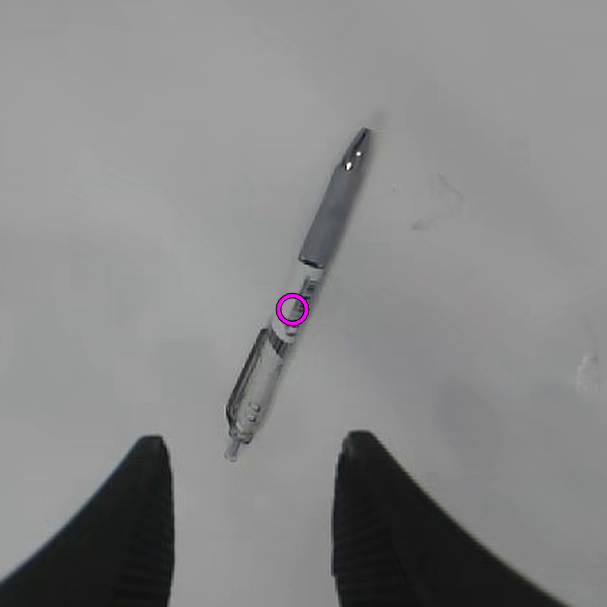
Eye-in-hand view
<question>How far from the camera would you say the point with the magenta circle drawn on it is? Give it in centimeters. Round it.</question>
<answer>29 cm</answer>
